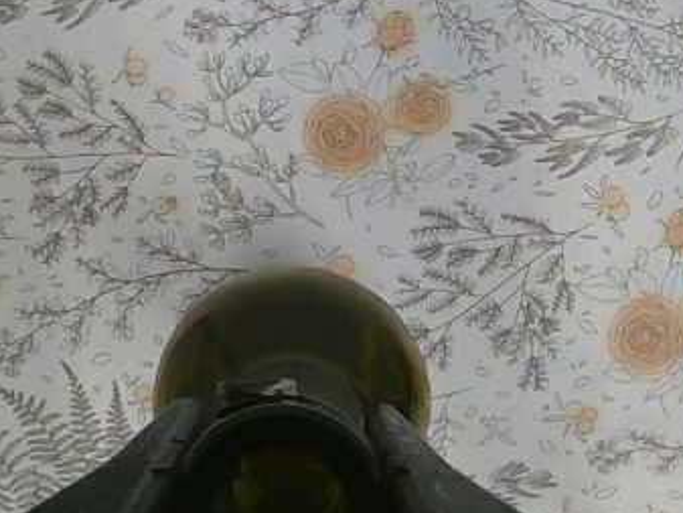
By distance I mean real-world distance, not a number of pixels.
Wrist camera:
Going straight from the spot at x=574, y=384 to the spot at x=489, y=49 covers 172 mm.
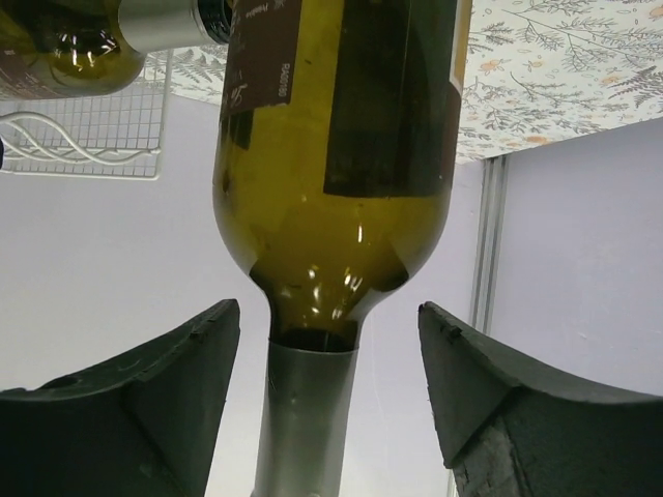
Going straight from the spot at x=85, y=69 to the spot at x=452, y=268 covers 649 mm.
